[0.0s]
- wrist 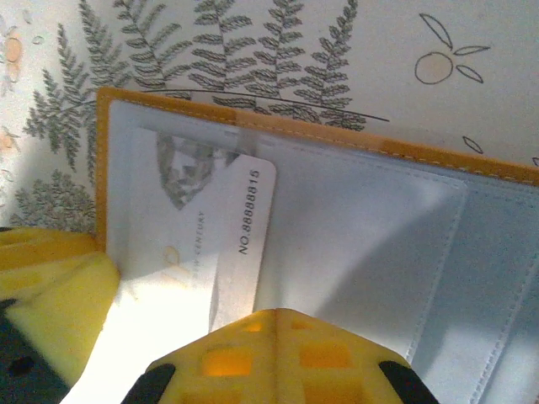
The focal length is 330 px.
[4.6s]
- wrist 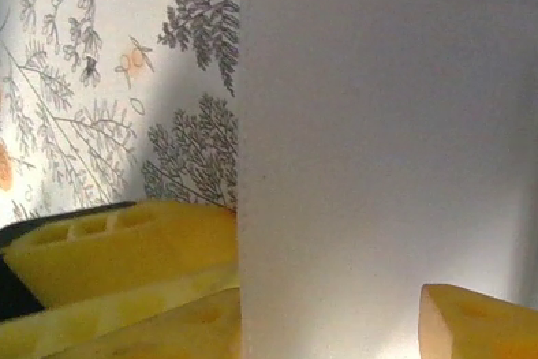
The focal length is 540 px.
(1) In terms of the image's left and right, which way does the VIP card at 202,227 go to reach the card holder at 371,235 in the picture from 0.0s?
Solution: Right.
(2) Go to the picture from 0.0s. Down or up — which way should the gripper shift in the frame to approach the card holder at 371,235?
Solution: Up.
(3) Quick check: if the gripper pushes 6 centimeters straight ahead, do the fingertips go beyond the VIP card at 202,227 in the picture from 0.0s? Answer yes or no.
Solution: Yes.
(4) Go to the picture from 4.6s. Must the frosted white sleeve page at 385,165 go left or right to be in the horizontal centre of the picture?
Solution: Left.
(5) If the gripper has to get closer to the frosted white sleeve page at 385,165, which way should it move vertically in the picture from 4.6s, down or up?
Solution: Up.
